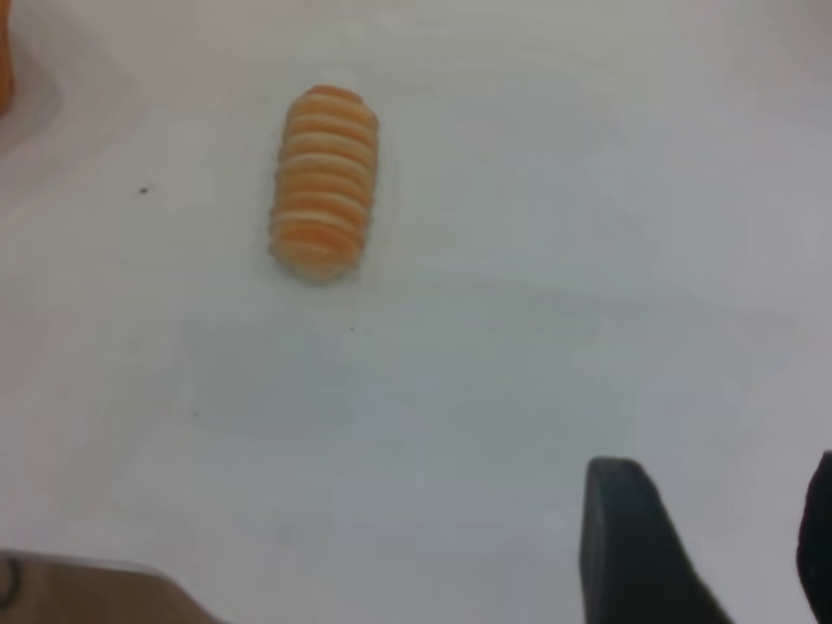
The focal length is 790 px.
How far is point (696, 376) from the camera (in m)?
0.474
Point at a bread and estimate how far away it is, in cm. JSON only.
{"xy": [325, 182], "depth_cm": 49.3}
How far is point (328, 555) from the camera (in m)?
0.417
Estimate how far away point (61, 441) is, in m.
0.448
